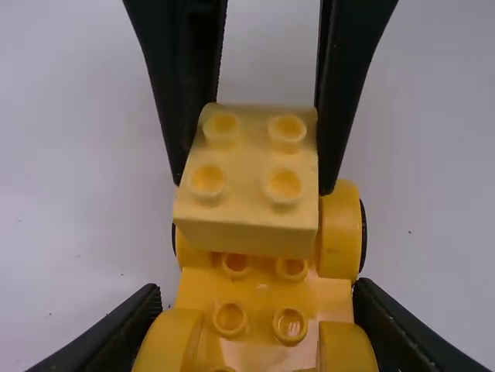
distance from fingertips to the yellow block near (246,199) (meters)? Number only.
0.042
